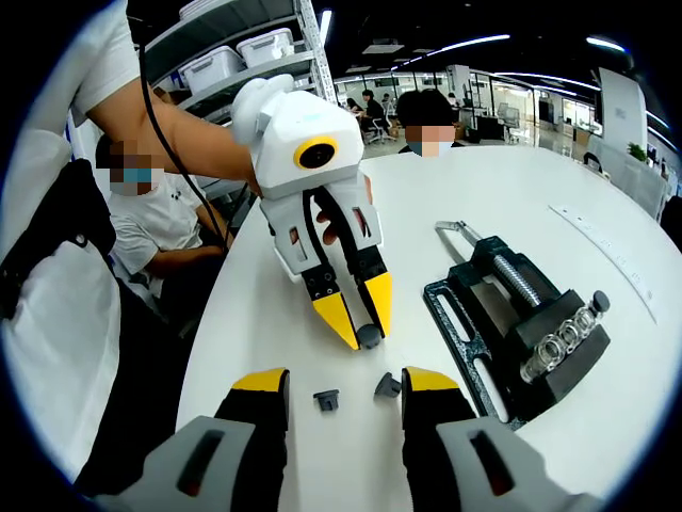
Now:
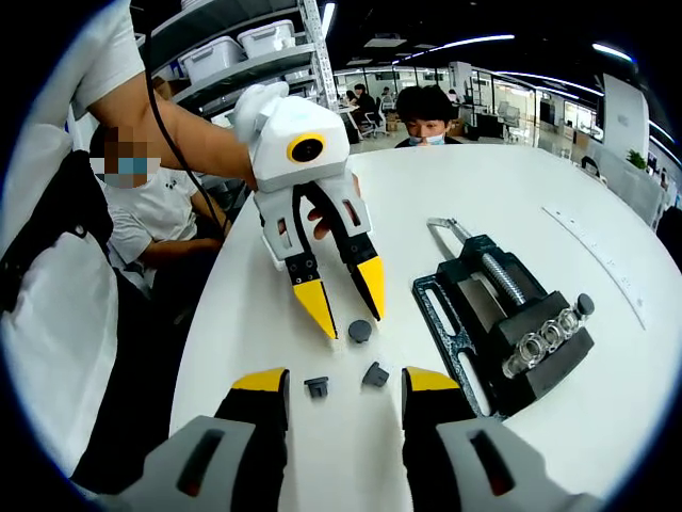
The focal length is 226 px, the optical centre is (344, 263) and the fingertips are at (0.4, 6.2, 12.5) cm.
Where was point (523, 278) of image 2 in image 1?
[536, 279]
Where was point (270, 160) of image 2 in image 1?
[275, 166]
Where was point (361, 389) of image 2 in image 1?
[373, 401]
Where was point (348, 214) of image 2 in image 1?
[358, 224]
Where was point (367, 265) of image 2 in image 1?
[374, 281]
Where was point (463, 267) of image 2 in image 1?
[474, 270]
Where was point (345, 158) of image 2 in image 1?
[358, 162]
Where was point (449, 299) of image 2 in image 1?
[461, 304]
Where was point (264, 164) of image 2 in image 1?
[269, 170]
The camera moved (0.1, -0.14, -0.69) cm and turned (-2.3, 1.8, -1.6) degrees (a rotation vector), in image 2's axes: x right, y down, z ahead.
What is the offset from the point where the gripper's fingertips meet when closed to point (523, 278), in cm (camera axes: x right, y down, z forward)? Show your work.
Match in image 1: (536, 279)
Lens distortion: too large to triangulate
Depth: about 16.2 cm
Right of the camera: about 16.8 cm
Down from the camera: about 1.4 cm
From the fingertips = (right, down, depth) - fingertips = (16.8, 1.4, 16.2) - (0.4, 6.2, 12.5) = (16.4, -4.8, 3.7) cm
If I closed now, would that point be between the fingertips? no
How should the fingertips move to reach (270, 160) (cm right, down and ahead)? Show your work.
Match in image 1: (275, 166)
Lens distortion: too large to triangulate
Depth: about 13.6 cm
Right of the camera: about -5.1 cm
Down from the camera: about -7.0 cm
From the fingertips = (right, down, depth) - fingertips = (-5.1, -7.0, 13.6) - (0.4, 6.2, 12.5) = (-5.5, -13.2, 1.1) cm
If I closed now, would that point be between the fingertips? no
